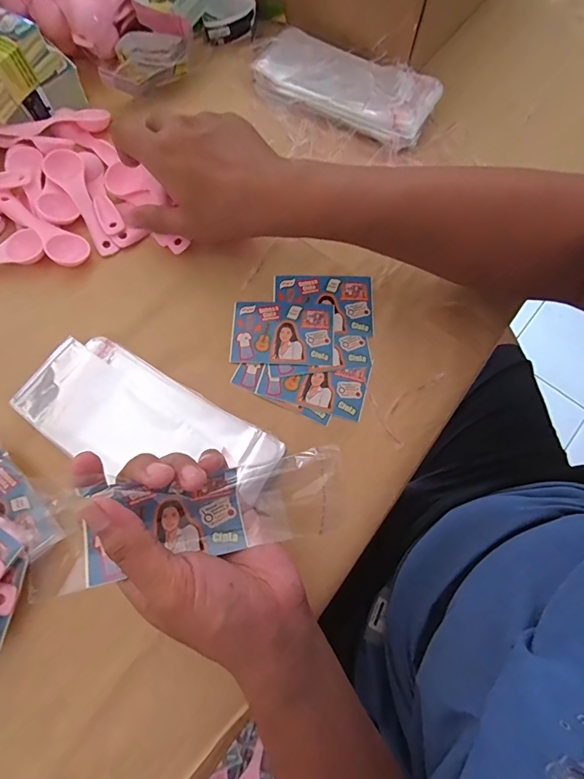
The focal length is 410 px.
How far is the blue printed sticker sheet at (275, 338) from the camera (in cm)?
36.6
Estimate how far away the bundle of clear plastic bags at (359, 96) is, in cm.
43.1
